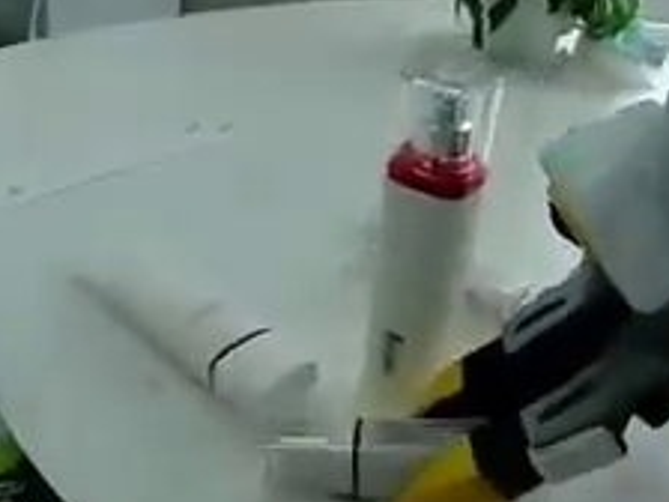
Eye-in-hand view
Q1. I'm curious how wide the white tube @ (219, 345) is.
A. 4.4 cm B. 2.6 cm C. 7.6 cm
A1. A

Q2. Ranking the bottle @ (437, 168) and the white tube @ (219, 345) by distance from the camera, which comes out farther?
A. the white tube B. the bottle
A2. A

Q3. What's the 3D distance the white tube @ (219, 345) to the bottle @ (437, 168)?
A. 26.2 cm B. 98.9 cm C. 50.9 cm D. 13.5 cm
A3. D

